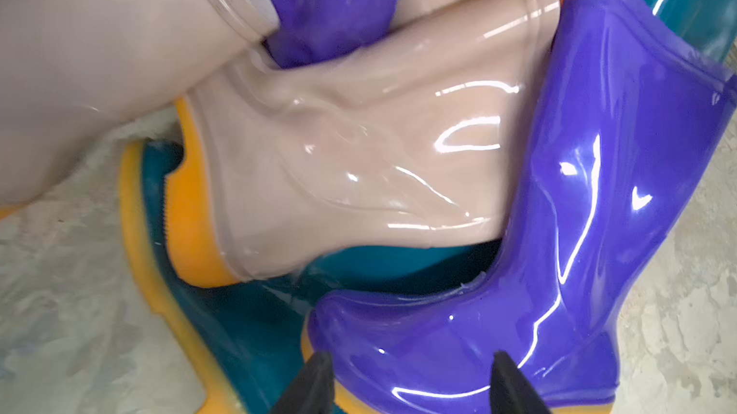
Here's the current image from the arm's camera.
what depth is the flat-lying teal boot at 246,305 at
22.2 centimeters

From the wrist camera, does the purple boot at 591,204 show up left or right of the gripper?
right

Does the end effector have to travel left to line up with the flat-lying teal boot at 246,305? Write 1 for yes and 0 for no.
1

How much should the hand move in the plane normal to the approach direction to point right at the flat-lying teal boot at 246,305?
left by 11.4 centimeters, then down by 8.1 centimeters

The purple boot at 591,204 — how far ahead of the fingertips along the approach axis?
11.6 centimeters

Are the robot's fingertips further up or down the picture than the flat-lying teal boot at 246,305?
down

